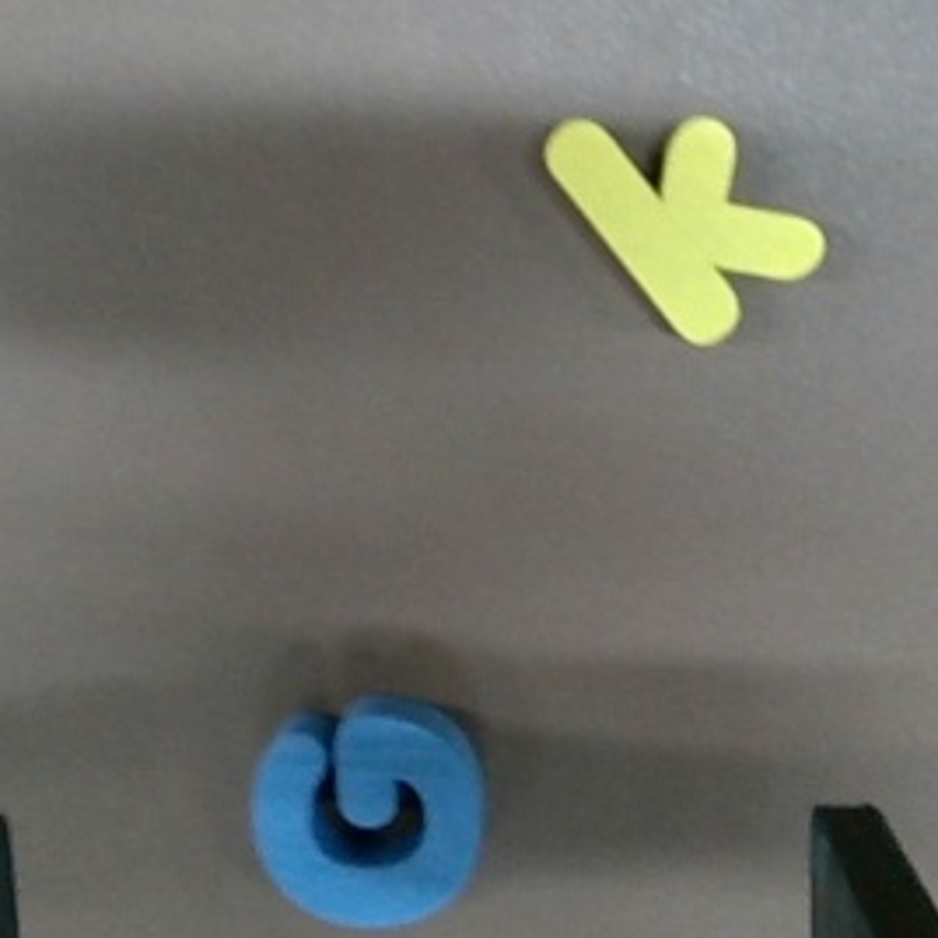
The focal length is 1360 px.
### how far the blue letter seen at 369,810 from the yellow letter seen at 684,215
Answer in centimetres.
9.1 centimetres.

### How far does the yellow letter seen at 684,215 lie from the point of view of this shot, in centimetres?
17.2 centimetres.

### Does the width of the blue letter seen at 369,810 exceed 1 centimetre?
Yep.

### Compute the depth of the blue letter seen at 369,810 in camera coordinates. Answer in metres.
0.185 metres.

